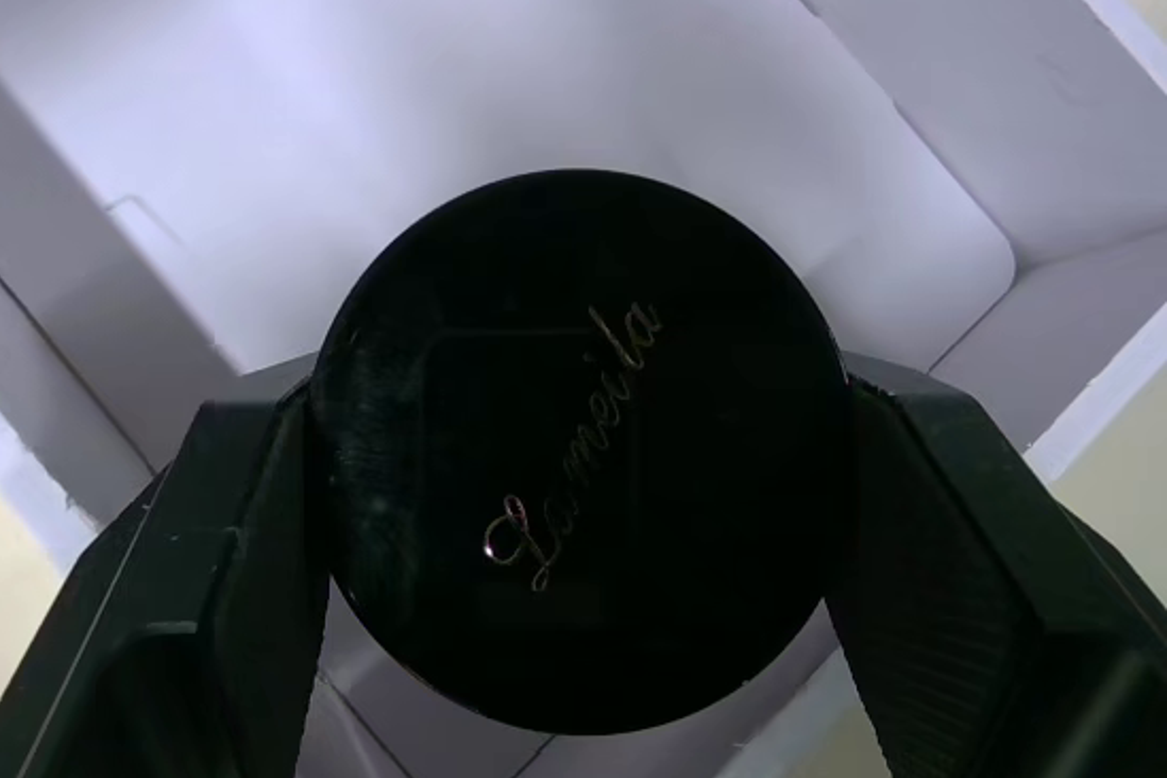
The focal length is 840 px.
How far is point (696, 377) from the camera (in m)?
0.077
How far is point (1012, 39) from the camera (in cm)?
12.3
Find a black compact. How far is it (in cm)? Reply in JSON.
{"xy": [579, 449], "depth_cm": 7.6}
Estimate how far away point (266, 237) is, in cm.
13.6
